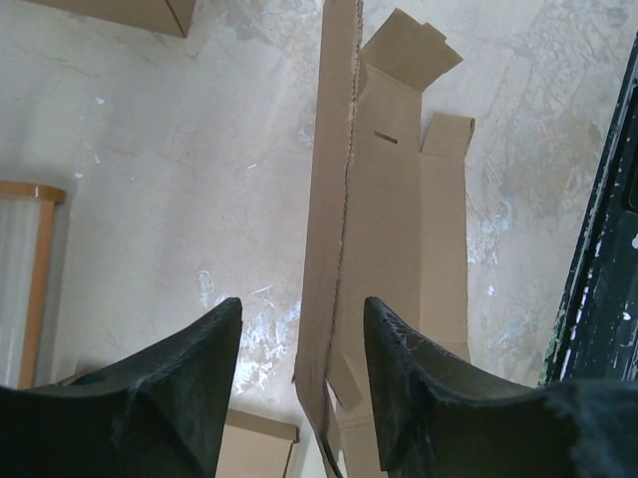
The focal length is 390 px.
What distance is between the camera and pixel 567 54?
0.389 m

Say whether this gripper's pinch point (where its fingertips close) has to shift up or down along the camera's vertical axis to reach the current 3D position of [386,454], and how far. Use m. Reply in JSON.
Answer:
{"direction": "down", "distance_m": 0.032}

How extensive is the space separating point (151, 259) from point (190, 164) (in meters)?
0.094

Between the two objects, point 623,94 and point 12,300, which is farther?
point 623,94

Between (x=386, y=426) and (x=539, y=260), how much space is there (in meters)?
0.337

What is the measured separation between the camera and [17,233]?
342mm

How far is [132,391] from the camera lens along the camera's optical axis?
62 millimetres

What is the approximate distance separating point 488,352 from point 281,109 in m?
0.304

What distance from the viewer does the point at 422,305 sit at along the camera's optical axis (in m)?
0.350

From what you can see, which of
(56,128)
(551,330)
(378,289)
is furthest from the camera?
(551,330)

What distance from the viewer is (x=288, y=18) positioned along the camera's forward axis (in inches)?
14.58

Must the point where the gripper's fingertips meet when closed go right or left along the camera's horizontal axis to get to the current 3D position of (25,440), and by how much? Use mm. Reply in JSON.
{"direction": "left", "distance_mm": 26}

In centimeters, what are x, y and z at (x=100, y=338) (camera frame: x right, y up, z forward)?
(-20.1, -8.6, 34.4)

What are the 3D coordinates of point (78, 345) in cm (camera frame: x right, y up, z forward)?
(-22.0, -9.2, 34.3)

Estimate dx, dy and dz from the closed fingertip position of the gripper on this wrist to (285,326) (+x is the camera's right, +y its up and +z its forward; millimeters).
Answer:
(-27, -52, 208)

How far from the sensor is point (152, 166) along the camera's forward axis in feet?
1.164

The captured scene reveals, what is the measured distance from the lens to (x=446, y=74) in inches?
14.91

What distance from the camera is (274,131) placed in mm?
364

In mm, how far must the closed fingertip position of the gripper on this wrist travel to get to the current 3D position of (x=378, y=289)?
189

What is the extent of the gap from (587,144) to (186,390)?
1.449 feet

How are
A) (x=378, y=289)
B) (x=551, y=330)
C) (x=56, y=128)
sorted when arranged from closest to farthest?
(x=378, y=289) < (x=56, y=128) < (x=551, y=330)

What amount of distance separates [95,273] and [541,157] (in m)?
0.439

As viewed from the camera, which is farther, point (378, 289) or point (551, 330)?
point (551, 330)

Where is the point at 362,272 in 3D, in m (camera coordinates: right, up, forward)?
(0.032, -0.025, 0.322)

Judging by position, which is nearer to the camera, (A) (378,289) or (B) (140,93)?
(A) (378,289)

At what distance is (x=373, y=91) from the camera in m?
0.337

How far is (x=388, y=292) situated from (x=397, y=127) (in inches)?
5.80
